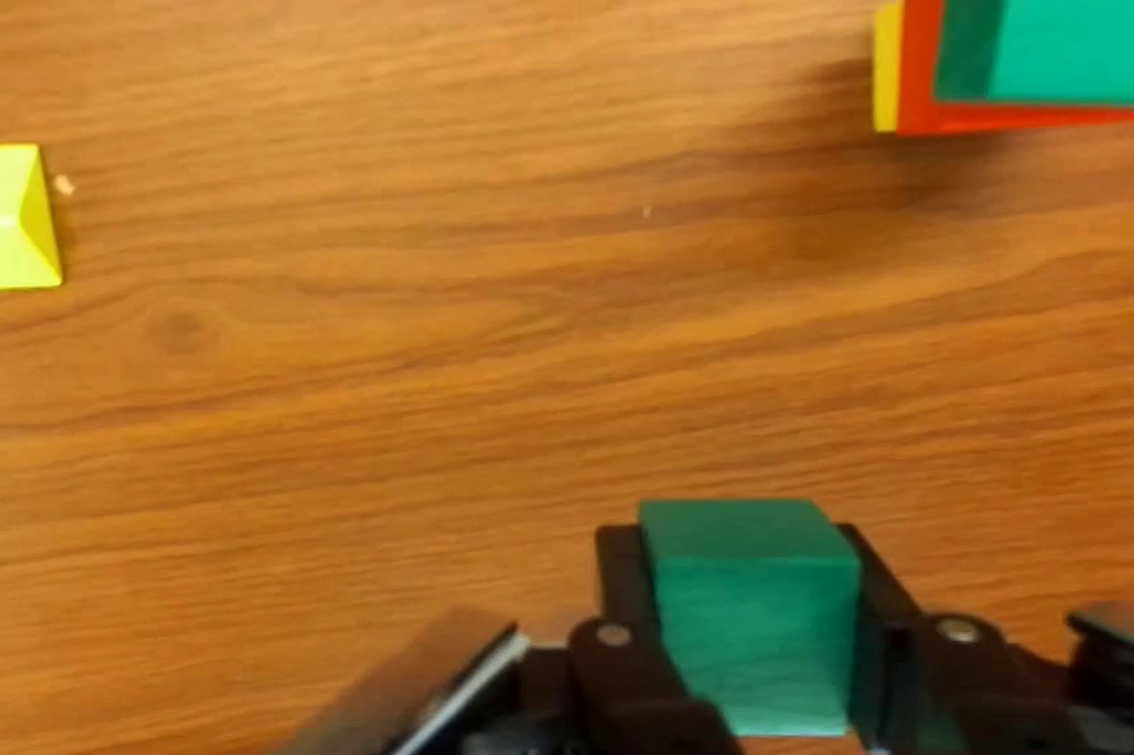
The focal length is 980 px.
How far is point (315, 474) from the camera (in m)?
0.313
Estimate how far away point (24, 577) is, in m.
0.322
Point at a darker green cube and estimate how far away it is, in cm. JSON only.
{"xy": [755, 643], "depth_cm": 15.2}
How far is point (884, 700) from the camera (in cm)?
13.9
